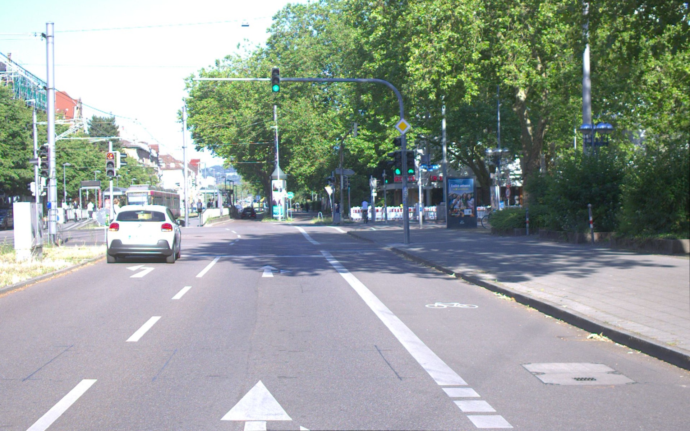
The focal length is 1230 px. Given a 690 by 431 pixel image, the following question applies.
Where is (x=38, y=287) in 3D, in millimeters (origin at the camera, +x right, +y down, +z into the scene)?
(-5631, 1394, 22767)

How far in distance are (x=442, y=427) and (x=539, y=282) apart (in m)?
14.6

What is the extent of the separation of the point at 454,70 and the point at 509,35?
12.5 ft

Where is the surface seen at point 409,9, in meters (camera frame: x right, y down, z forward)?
(3.58, -10.68, 65.66)

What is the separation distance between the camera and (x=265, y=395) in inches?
404

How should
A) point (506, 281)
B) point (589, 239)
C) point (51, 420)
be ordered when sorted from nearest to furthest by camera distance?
point (51, 420) → point (506, 281) → point (589, 239)

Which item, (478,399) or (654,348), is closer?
(478,399)

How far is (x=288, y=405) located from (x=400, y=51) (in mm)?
49725

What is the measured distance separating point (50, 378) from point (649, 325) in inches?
294

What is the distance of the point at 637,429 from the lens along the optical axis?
29.1 feet

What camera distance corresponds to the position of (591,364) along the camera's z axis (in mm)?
12587

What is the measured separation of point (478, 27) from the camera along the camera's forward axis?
174ft

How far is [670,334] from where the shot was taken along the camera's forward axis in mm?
14065

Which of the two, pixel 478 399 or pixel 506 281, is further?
pixel 506 281

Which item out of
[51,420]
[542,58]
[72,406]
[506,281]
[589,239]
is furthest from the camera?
[542,58]

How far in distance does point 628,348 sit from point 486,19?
1790 inches

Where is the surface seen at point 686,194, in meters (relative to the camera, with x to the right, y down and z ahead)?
(7.98, -0.39, 28.61)

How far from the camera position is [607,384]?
11300mm

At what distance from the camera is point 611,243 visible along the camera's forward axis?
35.2 meters

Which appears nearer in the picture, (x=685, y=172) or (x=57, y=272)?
(x=57, y=272)

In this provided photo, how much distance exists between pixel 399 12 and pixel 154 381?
46460 mm

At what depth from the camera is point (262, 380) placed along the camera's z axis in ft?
36.8

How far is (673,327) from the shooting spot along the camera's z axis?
14.7 meters
